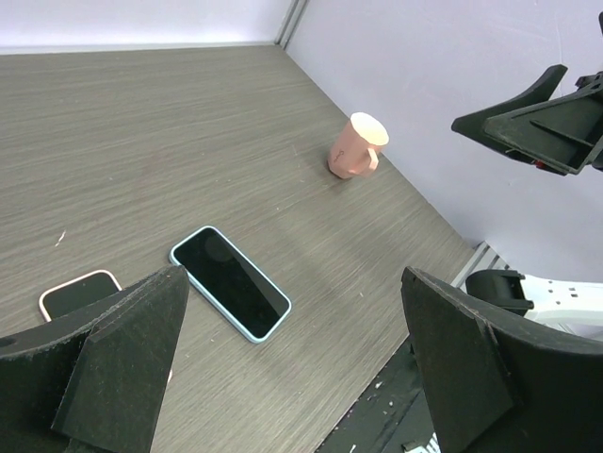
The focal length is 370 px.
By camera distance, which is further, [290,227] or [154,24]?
[154,24]

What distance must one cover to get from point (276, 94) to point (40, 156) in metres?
0.483

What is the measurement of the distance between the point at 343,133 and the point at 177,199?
0.328 meters

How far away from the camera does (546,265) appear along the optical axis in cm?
77.9

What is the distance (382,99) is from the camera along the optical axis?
86.9cm

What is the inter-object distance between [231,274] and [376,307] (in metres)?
0.243

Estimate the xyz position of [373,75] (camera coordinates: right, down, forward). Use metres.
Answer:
(0.167, -0.359, 0.863)

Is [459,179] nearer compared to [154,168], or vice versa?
[154,168]

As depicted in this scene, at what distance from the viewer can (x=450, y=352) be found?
10.2 cm

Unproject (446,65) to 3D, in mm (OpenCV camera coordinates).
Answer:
(296, -335, 756)

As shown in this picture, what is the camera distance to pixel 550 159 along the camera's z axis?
0.982 feet

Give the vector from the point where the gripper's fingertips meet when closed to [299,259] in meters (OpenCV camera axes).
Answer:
(-0.002, 0.029, 0.424)

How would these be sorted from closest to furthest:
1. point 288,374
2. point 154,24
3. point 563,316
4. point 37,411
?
point 37,411 < point 288,374 < point 563,316 < point 154,24

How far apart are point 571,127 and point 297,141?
0.516 m

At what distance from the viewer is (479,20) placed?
2.271 ft

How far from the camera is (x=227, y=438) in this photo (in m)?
0.389

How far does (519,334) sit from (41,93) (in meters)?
0.658

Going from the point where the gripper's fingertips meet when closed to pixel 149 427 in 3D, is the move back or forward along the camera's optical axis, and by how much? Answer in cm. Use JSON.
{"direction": "back", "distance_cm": 3.8}

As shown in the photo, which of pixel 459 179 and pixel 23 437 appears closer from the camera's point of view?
pixel 23 437

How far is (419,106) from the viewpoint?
81.9 cm

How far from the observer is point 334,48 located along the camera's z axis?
907 millimetres

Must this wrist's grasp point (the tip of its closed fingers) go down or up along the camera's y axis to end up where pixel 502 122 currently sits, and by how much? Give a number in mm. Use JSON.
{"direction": "up", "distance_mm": 105}

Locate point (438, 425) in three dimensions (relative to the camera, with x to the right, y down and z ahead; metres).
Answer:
(0.042, 0.060, 0.112)

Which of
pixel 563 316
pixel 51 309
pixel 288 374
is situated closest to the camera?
pixel 51 309

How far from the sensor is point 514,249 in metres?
0.810

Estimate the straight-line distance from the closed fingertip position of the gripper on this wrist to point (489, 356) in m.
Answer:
0.082

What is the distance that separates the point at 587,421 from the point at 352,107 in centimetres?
93.2
